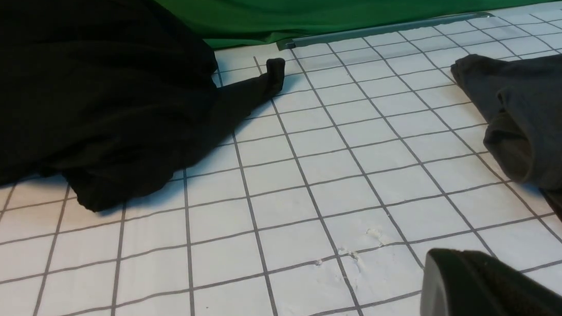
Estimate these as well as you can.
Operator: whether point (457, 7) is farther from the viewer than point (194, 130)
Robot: Yes.
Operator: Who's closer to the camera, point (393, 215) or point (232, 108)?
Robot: Going with point (393, 215).
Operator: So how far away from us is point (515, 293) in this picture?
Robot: Around 7.9 centimetres.
